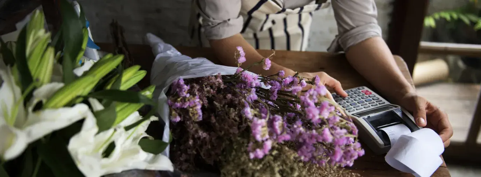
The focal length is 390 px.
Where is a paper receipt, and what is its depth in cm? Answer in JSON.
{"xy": [396, 132], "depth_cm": 86.4}
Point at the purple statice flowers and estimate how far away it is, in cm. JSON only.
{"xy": [276, 115], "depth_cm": 63.8}
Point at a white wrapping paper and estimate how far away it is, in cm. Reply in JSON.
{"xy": [174, 72], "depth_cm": 78.5}
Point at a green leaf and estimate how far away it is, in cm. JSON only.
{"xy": [121, 96], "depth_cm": 55.0}
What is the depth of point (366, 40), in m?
1.163
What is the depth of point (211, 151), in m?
0.671
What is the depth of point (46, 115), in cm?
49.0
